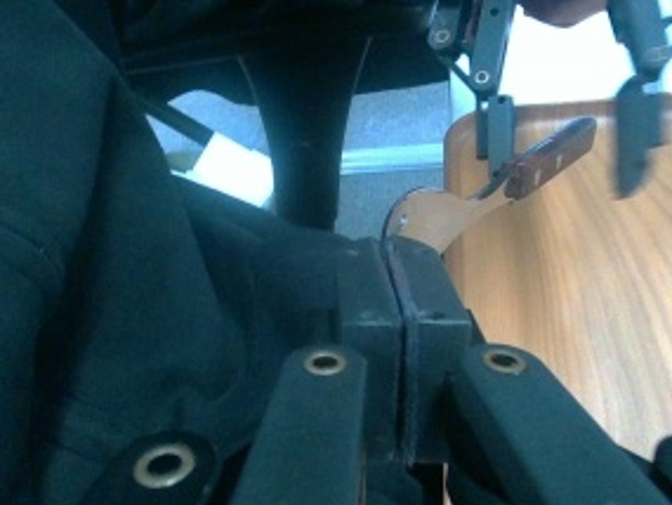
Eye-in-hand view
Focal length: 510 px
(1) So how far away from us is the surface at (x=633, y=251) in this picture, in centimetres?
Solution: Depth: 25 cm.
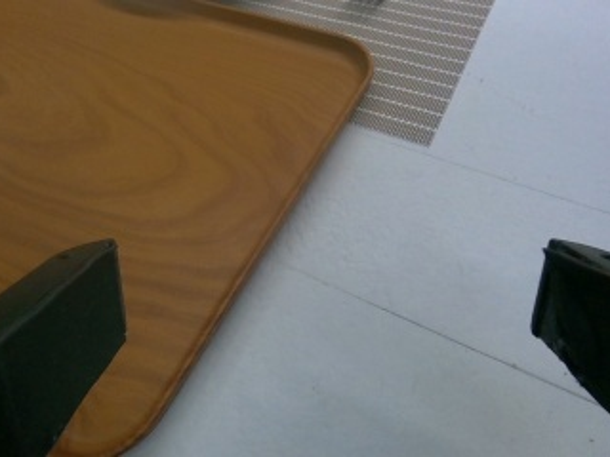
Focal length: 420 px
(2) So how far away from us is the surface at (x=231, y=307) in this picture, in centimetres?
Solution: Depth: 19 cm.
